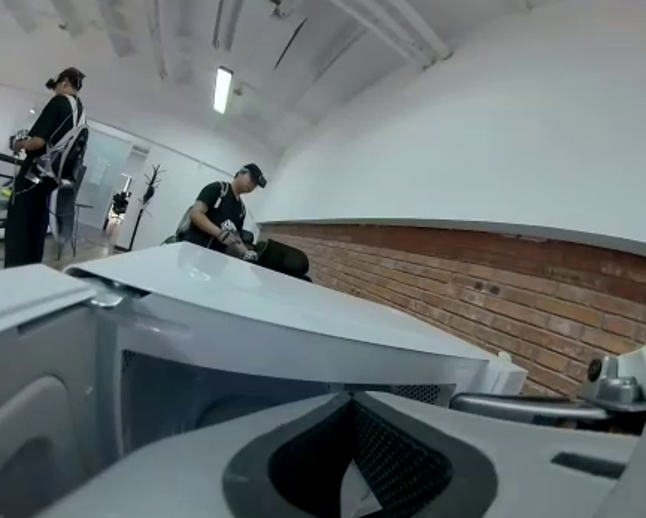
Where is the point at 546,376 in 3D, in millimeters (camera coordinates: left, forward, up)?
(-724, 467, -371)

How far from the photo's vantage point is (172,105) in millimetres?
3452

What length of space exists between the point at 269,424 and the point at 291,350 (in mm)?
50

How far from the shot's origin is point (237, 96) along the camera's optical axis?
10.216 ft

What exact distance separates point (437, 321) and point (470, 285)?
0.712ft

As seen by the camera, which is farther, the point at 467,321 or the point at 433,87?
the point at 433,87

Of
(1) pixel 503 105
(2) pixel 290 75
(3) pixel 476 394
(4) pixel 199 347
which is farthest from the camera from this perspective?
(2) pixel 290 75

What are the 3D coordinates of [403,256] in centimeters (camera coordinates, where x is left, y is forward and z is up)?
(-45.0, 121.4, 2.2)

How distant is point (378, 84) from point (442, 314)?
2.384 m

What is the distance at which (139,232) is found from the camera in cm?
356.9

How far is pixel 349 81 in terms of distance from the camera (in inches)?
91.29

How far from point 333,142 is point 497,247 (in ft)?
7.120

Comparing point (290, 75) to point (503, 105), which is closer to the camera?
point (503, 105)

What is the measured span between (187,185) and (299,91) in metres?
2.573

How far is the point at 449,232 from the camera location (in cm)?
100.3

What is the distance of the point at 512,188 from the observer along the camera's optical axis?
26.68 inches

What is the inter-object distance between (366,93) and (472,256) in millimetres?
2271

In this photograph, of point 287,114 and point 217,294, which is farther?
point 287,114

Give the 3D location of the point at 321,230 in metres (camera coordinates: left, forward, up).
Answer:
(0.016, 2.176, 0.274)

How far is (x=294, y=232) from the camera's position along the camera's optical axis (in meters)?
2.795

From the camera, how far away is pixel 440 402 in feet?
0.660

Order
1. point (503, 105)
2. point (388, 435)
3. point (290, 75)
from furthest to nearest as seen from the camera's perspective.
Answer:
point (290, 75) → point (503, 105) → point (388, 435)

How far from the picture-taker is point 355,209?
5.175 feet
